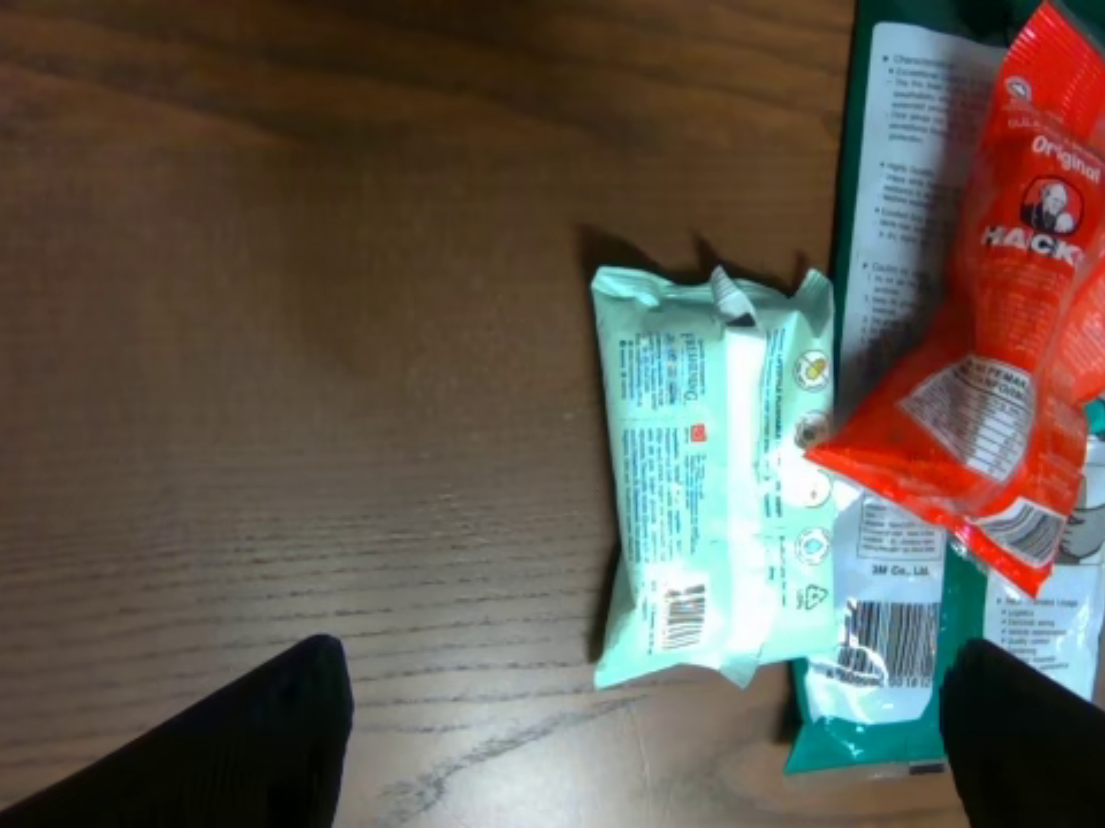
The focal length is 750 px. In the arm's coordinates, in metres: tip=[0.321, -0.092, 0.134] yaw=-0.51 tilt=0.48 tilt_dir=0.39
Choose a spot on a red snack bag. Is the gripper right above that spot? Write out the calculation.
Red snack bag: pixel (1087, 242)
Going straight down, the gripper lands at: (493, 484)
Gap right in the picture ~ 0.159 m
Gap up in the picture ~ 0.074 m
Picture right, in the arm's axes = (cos(yaw), sin(yaw)) = (cos(-0.51), sin(-0.51)) = (0.873, -0.488)
Picture up, in the arm's axes = (-sin(yaw), cos(yaw)) = (0.488, 0.873)
Move = gap right * picture right + gap up * picture up = 0.159 * (0.873, -0.488) + 0.074 * (0.488, 0.873) = (0.175, -0.013) m
New position = tip + move = (0.321, -0.092) + (0.175, -0.013) = (0.496, -0.105) m
Distance to move = sqrt(0.175**2 + (-0.013)**2) = 0.175 m
Lined up (within 0.02 m)? 0.175 >= 0.02, so no
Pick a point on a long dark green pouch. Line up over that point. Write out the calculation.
Long dark green pouch: pixel (919, 599)
Going straight down, the gripper lands at: (493, 484)
Gap right in the picture ~ 0.146 m
Gap up in the picture ~ -0.044 m
Picture right, in the arm's axes = (cos(yaw), sin(yaw)) = (cos(-0.51), sin(-0.51)) = (0.873, -0.488)
Picture up, in the arm's axes = (-sin(yaw), cos(yaw)) = (0.488, 0.873)
Move = gap right * picture right + gap up * picture up = 0.146 * (0.873, -0.488) + (-0.044) * (0.488, 0.873) = (0.106, -0.110) m
New position = tip + move = (0.321, -0.092) + (0.106, -0.110) = (0.427, -0.202) m
Distance to move = sqrt(0.106**2 + (-0.110)**2) = 0.153 m
Lined up already (within 0.02 m)? 0.153 >= 0.02, so no
